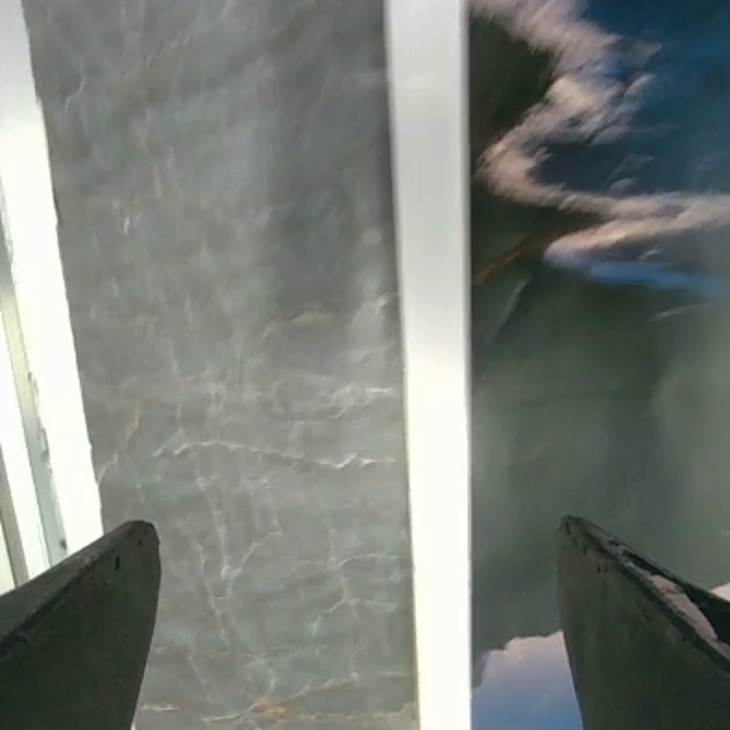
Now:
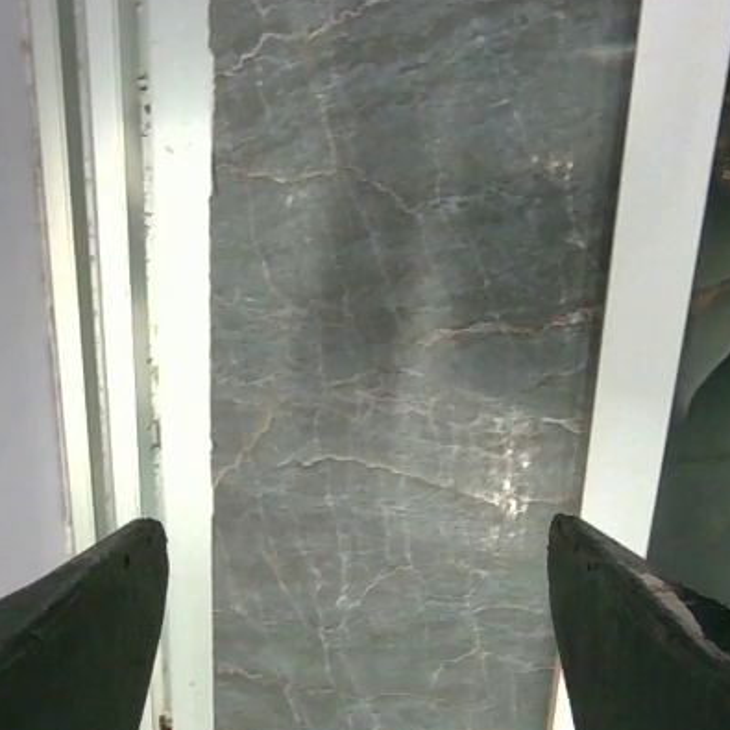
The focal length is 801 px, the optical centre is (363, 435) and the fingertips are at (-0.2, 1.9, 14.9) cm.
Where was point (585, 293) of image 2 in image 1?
[385, 281]
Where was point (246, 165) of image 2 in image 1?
[84, 196]
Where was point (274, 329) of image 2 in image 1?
[130, 337]
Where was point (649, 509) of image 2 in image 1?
[465, 457]
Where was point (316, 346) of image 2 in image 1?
[169, 348]
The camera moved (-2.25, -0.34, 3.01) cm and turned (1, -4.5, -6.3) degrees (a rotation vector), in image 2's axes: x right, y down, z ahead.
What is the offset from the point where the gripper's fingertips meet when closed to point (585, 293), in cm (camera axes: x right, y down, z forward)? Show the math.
In image 1: (385, 281)
Lens distortion: small
Corrected for the turn = (385, 281) rotated by (-1, 4.5, 6.3) degrees = (464, 301)
Disparity in x = 464 - 585 = -121 px
Pixels from centre = 464 - 363 = 101 px
Depth = (focal length * move right - pixels from centre * move ahead) / disparity = (801 * (-2.25) - 101 * 3.01) / (-121) = (-1802.25 - 304.01) / (-121) = -2106.26 / (-121) = 17.4 cm
Right of the camera = (x - centre x) * depth / focal length = (585 - 363) * 17.4 / 801 = 4.8 cm
Down from the camera = (y - centre y) * depth / focal length = (293 - 435) * 17.4 / 801 = -3.1 cm
Offset = (right, down, depth) - fingertips = (4.8, -3.1, 17.4) - (-0.2, 1.9, 14.9) = (5.0, -5.0, 2.5) cm
Between the fingers? no
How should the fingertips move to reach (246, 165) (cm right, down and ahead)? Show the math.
In image 1: (84, 196)
Lens distortion: small
Corrected for the turn = (84, 196) rotated by (-1, 4.5, 6.3) degrees = (180, 191)
Disparity in x = 180 - 246 = -66 px
Pixels from centre = 180 - 363 = -183 px
Depth = (focal length * move right - pixels from centre * move ahead) / disparity = (801 * (-2.25) - (-183) * 3.01) / (-66) = (-1802.25 - (-550.83)) / (-66) = -1251.42 / (-66) = 19.0 cm
Right of the camera = (x - centre x) * depth / focal length = (246 - 363) * 19.0 / 801 = -2.8 cm
Down from the camera = (y - centre y) * depth / focal length = (165 - 435) * 19.0 / 801 = -6.4 cm
Offset = (right, down, depth) - fingertips = (-2.8, -6.4, 19.0) - (-0.2, 1.9, 14.9) = (-2.6, -8.3, 4.1) cm
Between the fingers? no
